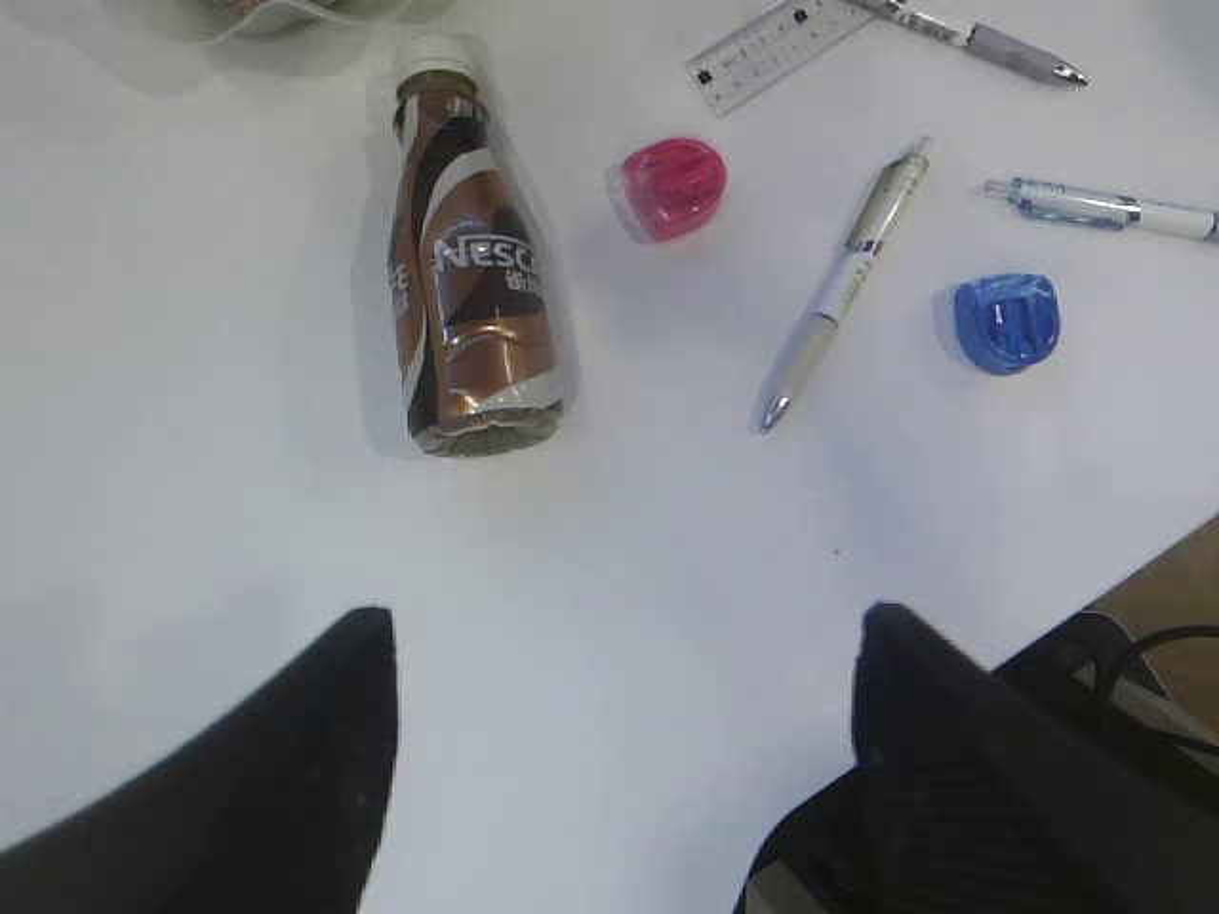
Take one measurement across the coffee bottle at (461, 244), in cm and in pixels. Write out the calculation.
True size ~ 5.3 cm
Edge pixels: (389, 254), (528, 235)
Size in pixels = sqrt((528 - 389)**2 + (254 - 235)**2) = 140 px
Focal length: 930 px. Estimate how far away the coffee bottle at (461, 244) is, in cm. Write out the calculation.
Distance from the camera = focal length * true size / size in pixels = 930 * 5.3 / 140 = 35.2 cm
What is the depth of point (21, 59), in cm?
40.9
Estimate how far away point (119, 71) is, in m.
0.41
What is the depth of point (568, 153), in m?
0.41
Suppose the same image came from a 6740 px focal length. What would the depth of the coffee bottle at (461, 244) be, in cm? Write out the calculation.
Distance from the camera = focal length * true size / size in pixels = 6740 * 5.3 / 140 = 255.2 cm
